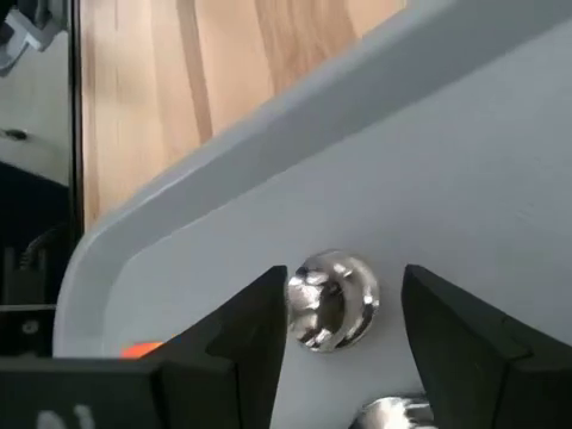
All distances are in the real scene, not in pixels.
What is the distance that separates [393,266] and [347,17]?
108mm

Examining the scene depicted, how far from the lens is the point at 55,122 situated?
7.740 feet

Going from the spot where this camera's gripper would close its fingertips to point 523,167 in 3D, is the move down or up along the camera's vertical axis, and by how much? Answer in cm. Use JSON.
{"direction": "up", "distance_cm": 3.4}

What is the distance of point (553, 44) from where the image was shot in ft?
0.364

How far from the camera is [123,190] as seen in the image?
0.259 metres

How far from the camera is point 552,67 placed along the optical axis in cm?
11.0

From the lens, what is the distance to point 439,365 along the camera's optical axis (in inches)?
3.15

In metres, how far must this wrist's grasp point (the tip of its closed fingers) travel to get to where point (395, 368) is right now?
0.042

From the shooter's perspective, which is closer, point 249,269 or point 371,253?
point 371,253

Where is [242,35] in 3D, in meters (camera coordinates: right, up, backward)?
(-0.023, 0.095, -0.206)

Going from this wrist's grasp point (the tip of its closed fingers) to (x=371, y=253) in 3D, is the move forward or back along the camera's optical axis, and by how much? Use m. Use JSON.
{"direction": "forward", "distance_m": 0.030}

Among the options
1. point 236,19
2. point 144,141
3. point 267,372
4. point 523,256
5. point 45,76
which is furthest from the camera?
point 45,76

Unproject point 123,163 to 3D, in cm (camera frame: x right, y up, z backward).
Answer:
(-10.8, 3.4, -26.4)

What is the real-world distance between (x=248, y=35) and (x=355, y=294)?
14.8 cm

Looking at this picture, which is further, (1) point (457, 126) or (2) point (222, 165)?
(2) point (222, 165)

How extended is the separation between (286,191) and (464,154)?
75 millimetres

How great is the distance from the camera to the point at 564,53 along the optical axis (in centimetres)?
10.9

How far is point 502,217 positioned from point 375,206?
4.3 centimetres

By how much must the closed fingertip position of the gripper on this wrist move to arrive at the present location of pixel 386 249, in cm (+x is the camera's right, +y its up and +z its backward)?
(1.8, 0.7, -2.7)

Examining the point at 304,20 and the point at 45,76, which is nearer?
the point at 304,20

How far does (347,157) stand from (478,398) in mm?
103

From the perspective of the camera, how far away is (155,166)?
0.786 feet

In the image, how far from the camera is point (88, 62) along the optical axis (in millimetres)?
325

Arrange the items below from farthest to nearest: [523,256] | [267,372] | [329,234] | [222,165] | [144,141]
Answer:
[144,141], [222,165], [329,234], [523,256], [267,372]

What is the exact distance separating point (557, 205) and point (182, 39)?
0.223m

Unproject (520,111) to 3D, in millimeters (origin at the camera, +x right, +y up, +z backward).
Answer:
(72, 32, -114)

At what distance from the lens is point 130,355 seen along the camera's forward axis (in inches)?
8.60
